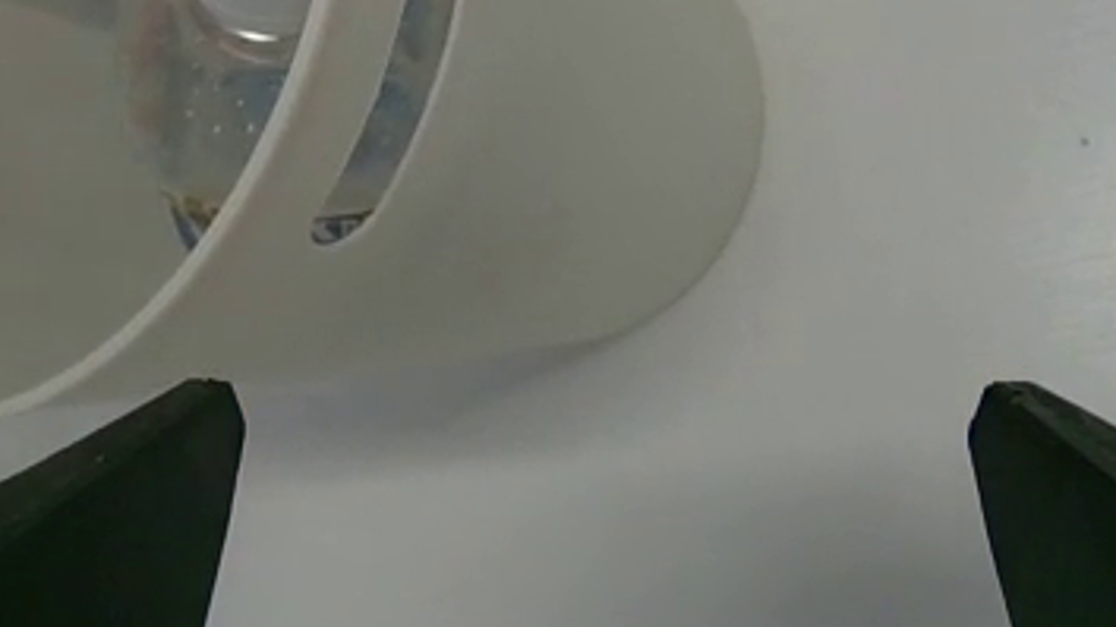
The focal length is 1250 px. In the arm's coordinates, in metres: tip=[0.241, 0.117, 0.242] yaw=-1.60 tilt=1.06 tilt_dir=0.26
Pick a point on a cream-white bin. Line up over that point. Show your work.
Cream-white bin: pixel (572, 121)
Spot straight below the gripper: (990, 396)
Offset right in the picture ≈ -0.063 m
Offset up in the picture ≈ 0.062 m
Picture right, in the arm's axes = (cos(yaw), sin(yaw)) = (cos(-1.60), sin(-1.60)) = (-0.029, -1.000)
Picture up, in the arm's axes = (-sin(yaw), cos(yaw)) = (1.000, -0.029)
Move = offset right × picture right + offset up × picture up = -0.063 × (-0.029, -1.000) + 0.062 × (1.000, -0.029) = (0.064, 0.061) m
Goal = tip + move = (0.241, 0.117) + (0.064, 0.061) = (0.305, 0.178) m
Distance to move = √(0.064² + 0.061²) = 0.088 m
Already lined up (within 0.02 m)? 0.088 ≥ 0.02, so no
